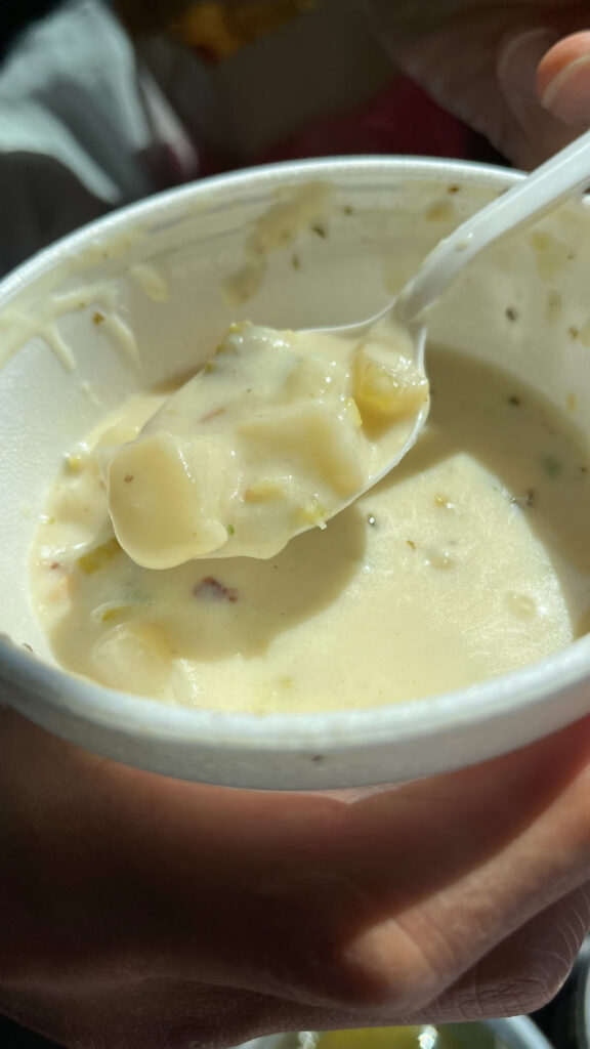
Please give distance of the diced potato located at (160, 505) from point (249, 882). In centimeters, please. Number only. 5.0
The diced potato located at (160, 505) — depth? In centimeters, please. Number only. 16.9
Along the viewing direction, how far away is point (340, 613)? In centimeters, please. Number only. 17.6
How far away from the viewer does point (37, 492) sit? In centimeters, please. Number only. 19.3
What's the straight distance from point (37, 492) over to point (250, 237)? In centimeters, please. Number only. 5.2
At what distance from the camera does point (250, 237) appear? In centimeters, please. Number only. 20.0
